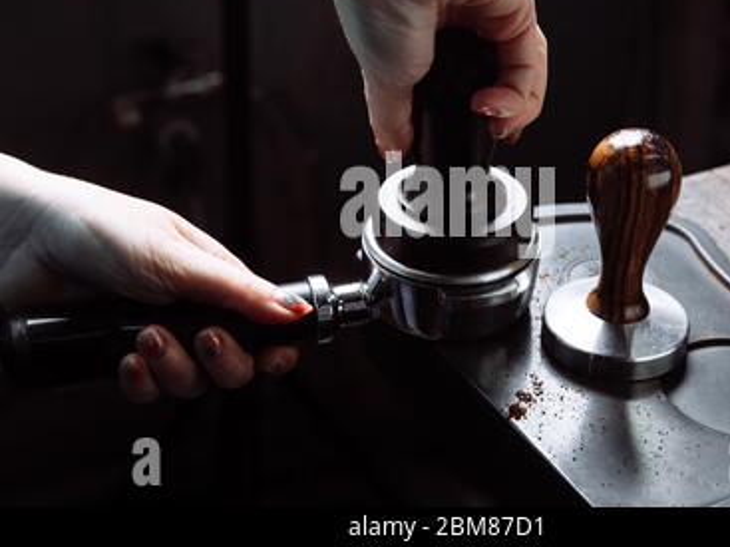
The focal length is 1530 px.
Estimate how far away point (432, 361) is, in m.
0.611
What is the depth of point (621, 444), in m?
0.562
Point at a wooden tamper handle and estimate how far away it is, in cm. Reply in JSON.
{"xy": [629, 215], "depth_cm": 58.0}
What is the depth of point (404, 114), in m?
0.606
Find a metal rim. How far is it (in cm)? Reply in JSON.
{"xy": [448, 279], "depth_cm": 58.9}
